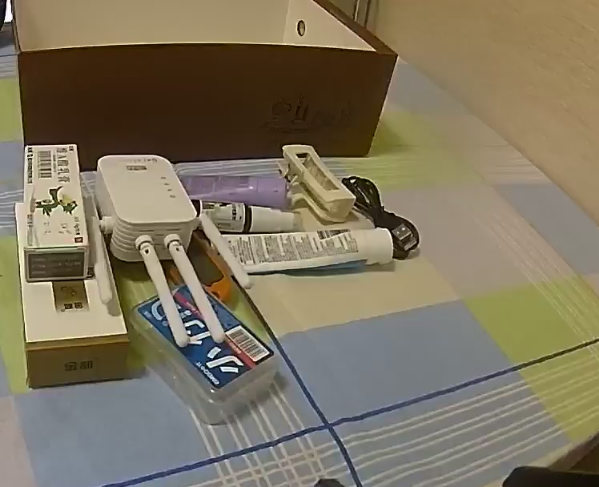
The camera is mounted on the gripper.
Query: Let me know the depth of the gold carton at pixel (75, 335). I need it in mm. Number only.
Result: 315
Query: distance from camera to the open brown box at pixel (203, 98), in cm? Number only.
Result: 50
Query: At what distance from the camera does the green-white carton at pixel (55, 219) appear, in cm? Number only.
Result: 35
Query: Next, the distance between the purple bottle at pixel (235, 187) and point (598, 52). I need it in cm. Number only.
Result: 47
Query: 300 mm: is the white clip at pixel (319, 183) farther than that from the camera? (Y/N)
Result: Y
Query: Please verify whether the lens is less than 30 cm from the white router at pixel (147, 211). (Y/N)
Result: N
